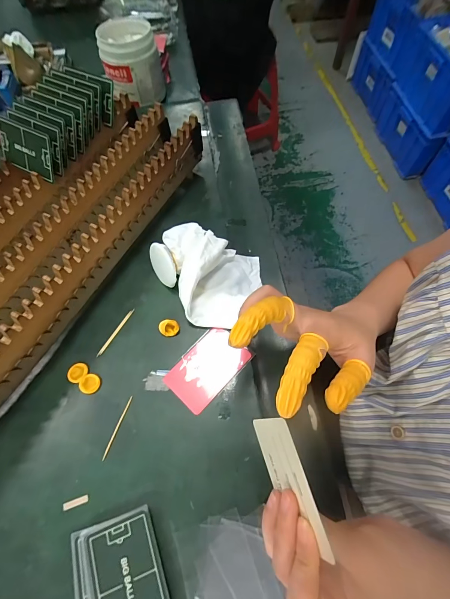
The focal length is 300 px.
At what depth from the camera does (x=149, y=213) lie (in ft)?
1.222

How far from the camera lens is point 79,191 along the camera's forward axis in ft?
1.113

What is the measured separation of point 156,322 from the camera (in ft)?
1.135

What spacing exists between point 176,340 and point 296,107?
66.29 inches

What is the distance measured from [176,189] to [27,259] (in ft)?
0.654

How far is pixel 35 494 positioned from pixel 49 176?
33.6 cm

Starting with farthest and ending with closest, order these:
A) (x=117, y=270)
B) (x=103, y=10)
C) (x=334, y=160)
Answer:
(x=334, y=160), (x=103, y=10), (x=117, y=270)

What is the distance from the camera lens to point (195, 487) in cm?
27.3

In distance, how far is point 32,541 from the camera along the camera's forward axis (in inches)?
10.21

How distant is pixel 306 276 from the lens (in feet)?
4.017

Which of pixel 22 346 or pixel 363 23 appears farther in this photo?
pixel 363 23

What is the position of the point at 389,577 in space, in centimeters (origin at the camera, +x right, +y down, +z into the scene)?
(10.9, 18.4, 19.7)

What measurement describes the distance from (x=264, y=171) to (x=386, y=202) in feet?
1.938

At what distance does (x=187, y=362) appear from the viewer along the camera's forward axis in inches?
12.78

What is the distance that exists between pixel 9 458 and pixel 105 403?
9.8 cm

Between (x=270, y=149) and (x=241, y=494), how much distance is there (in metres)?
1.530

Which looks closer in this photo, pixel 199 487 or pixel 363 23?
pixel 199 487

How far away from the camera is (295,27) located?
1713 millimetres

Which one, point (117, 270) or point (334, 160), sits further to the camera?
point (334, 160)

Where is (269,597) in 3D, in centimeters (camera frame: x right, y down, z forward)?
(3.6, 24.2, 24.0)

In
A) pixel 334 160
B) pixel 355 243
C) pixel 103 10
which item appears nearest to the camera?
pixel 103 10

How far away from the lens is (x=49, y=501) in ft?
0.891

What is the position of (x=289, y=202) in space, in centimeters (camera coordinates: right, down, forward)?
(29.9, -45.1, 137.4)
